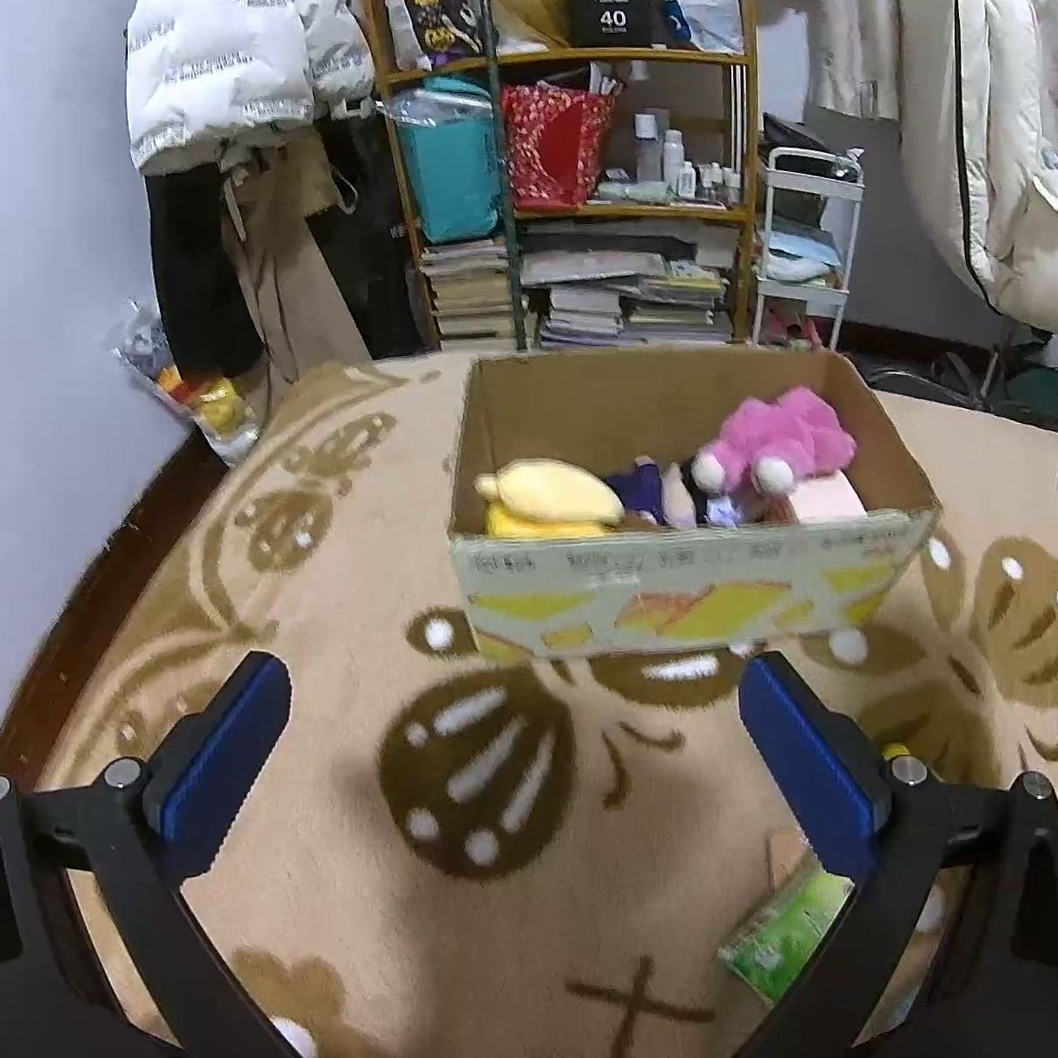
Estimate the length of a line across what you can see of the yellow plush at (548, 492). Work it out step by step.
Real size ≈ 2.7 cm
Edge pixels: (548, 522), (549, 460)
Size in the image = √((549 − 548)² + (522 − 460)²) = 62 px
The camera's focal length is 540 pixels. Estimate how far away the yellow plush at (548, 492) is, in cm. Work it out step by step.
Distance from the camera = focal length × real size ÷ size in the image = 540 × 2.7 ÷ 62 = 23.5 cm
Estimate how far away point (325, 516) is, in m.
0.40
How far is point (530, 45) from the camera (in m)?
0.73
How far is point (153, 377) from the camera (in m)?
0.91
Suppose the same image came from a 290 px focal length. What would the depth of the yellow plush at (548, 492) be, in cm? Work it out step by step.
Distance from the camera = focal length × real size ÷ size in the image = 290 × 2.7 ÷ 62 = 12.6 cm
